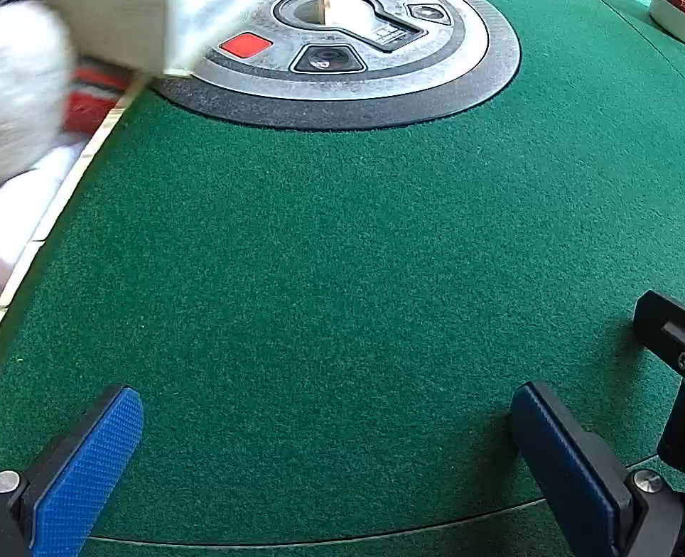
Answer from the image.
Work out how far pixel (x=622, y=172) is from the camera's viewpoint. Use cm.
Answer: Approximately 17.3 centimetres.
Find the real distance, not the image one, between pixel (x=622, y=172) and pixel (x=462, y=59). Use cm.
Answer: The distance is about 10.1 centimetres.
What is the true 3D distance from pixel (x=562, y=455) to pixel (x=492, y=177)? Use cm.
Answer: Roughly 11.5 centimetres.
